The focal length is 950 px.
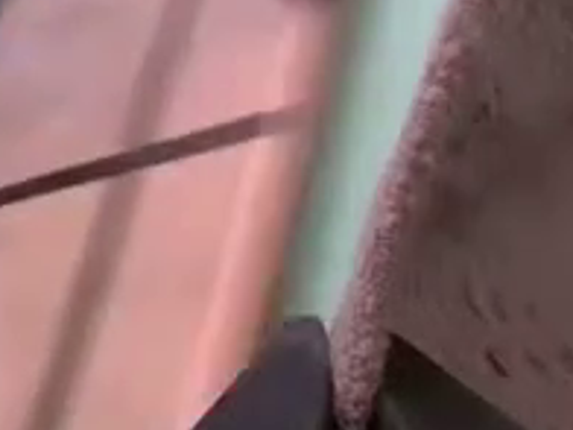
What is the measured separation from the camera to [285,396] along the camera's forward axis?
0.084 m

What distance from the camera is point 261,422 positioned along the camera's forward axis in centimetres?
7.8

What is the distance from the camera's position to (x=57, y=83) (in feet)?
10.410

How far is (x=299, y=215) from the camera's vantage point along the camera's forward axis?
0.571 metres

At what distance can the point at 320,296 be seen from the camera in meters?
0.528

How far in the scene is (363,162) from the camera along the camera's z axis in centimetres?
56.4

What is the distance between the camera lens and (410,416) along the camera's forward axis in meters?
0.080

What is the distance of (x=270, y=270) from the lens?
55.5 cm
